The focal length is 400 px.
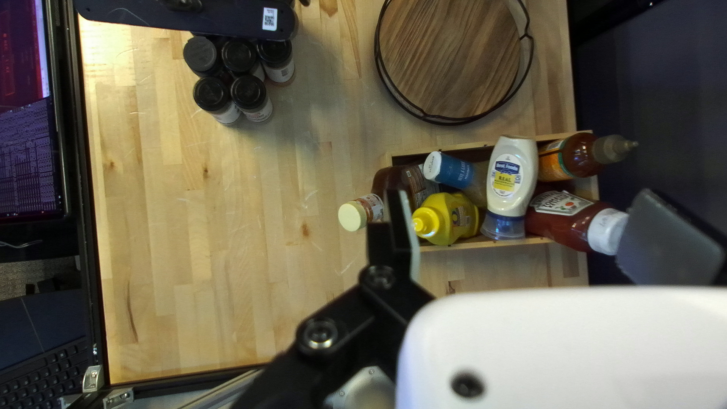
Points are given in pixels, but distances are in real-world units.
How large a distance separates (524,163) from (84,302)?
65.3 cm

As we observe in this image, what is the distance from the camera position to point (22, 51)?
0.59 m

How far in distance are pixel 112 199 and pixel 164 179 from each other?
80mm

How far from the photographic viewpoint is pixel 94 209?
58.7 centimetres

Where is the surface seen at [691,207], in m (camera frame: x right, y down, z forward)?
(0.550, 0.016, 0.650)

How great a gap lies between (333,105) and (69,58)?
0.39 meters

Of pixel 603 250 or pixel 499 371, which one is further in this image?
pixel 603 250

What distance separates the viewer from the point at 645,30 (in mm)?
716

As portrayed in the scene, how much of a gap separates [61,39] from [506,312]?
2.339 ft

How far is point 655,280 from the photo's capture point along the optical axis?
13.7cm

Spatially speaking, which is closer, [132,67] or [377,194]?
[377,194]

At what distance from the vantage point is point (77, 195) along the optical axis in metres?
0.58

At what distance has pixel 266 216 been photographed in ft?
2.01

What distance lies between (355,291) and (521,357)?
5.3 centimetres

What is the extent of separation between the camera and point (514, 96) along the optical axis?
2.144 ft

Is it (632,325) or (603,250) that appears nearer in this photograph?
(632,325)

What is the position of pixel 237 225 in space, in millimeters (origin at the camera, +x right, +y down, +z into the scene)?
(-181, 43, 608)

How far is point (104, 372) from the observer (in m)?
0.59

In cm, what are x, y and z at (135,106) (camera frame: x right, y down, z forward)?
(-32.9, -13.6, 59.2)

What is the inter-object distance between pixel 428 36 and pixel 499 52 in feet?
0.38

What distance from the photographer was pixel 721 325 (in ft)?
0.25

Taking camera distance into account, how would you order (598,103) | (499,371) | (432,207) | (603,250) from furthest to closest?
1. (598,103)
2. (432,207)
3. (603,250)
4. (499,371)

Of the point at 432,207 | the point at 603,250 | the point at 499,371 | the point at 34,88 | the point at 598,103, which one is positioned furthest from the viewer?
the point at 598,103
